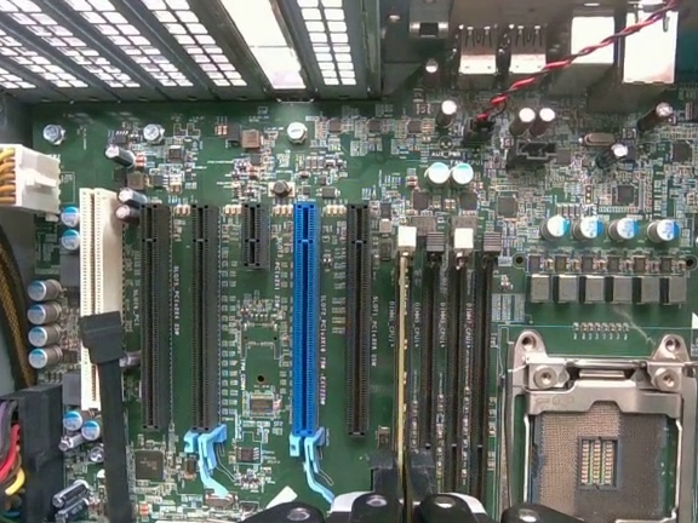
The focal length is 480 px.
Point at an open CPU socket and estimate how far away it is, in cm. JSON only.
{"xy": [595, 454], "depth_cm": 18.6}
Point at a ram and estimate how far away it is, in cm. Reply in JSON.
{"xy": [402, 362], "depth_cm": 18.4}
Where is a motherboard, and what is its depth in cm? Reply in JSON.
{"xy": [263, 157], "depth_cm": 19.1}
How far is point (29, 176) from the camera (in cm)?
17.5
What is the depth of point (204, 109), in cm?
19.1
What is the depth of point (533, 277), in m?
0.182
